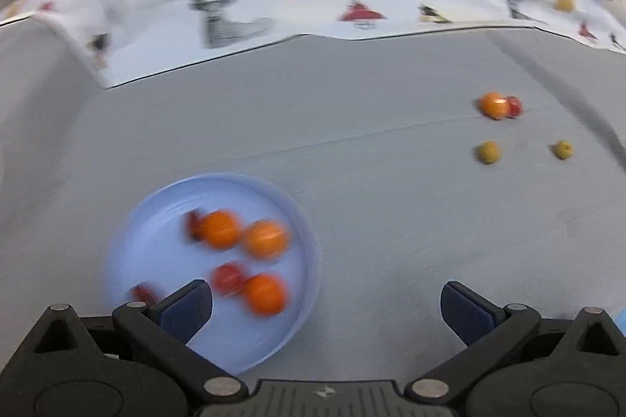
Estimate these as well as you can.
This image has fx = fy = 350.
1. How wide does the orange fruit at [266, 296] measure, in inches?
It's about 1.4 inches across.
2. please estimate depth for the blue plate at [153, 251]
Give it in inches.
The depth is 12.0 inches.
